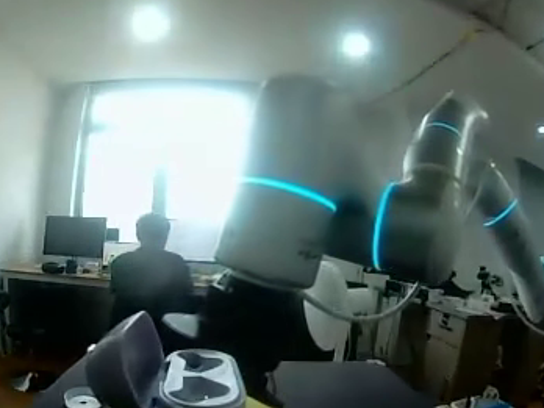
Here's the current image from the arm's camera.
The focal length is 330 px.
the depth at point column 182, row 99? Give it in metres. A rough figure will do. It's roughly 2.84 metres from the lens.
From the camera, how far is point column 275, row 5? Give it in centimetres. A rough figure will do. Around 187 centimetres.
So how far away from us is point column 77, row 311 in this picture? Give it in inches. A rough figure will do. I'd say 87 inches.
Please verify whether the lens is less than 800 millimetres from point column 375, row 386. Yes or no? Yes.
